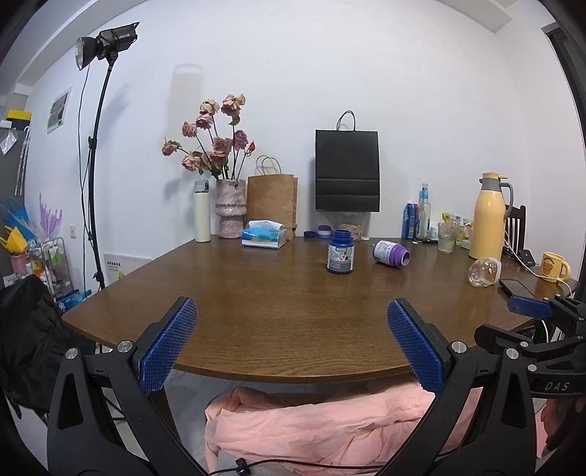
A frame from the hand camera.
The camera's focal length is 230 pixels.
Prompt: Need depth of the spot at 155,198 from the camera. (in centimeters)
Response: Roughly 97.4 cm from the viewpoint.

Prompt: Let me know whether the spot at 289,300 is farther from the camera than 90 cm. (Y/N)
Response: N

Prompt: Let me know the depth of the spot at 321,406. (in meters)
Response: It's 0.226 m away.

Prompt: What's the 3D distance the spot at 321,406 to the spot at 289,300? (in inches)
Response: It comes to 7.7 in.

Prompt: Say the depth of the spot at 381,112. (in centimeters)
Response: Roughly 87.6 cm.

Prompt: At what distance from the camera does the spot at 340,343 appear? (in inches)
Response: 10.4 in or so.

